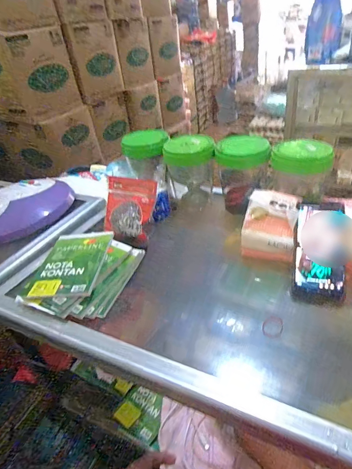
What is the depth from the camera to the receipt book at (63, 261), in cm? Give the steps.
Edge pixels: (24, 297), (112, 233)
Physical span across the view ≈ 19.4 cm
Span in pixels = √((112 − 24)² + (297 − 233)²) = 109 px
Focal length ≈ 310 px
Depth = focal length × physical span ÷ span in pixels = 310 × 19.4 ÷ 109 = 55.2 cm
